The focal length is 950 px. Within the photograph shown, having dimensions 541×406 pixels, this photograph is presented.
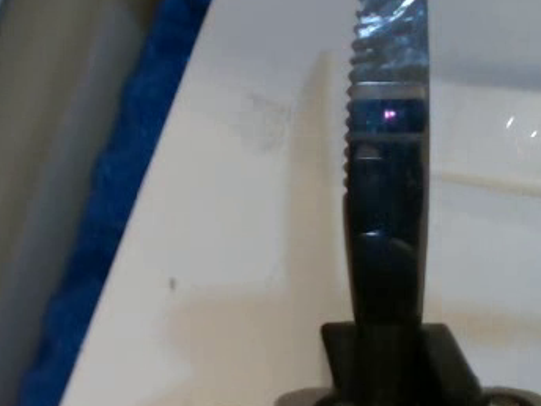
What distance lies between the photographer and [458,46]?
340 millimetres

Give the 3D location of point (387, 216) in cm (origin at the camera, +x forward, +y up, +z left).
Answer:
(17.1, -0.2, -2.1)

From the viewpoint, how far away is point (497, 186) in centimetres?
32.7

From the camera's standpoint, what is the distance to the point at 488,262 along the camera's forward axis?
0.331 meters

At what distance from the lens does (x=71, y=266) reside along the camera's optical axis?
2.054ft

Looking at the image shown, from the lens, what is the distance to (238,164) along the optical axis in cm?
35.9

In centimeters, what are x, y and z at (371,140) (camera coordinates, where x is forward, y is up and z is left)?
(17.0, 1.1, -1.8)

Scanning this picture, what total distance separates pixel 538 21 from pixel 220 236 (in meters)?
0.136

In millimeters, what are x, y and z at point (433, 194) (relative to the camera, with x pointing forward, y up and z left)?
(338, 3, -57)

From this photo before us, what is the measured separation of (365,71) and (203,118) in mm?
199

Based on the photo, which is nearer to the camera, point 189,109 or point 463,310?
point 463,310

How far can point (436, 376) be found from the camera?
157 millimetres

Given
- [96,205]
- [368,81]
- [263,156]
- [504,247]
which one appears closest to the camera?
[368,81]

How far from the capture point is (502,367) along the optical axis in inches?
12.87

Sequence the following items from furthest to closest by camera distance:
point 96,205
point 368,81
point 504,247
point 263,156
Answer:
point 96,205
point 263,156
point 504,247
point 368,81

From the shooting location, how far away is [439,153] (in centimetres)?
32.5

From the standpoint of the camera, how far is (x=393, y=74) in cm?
17.0

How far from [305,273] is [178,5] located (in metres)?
0.302

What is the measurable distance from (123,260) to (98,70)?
0.771 feet

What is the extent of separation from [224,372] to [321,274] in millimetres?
52

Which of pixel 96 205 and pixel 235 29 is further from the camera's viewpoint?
pixel 96 205

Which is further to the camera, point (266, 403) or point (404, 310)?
point (266, 403)

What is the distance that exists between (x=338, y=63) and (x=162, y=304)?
11.3cm
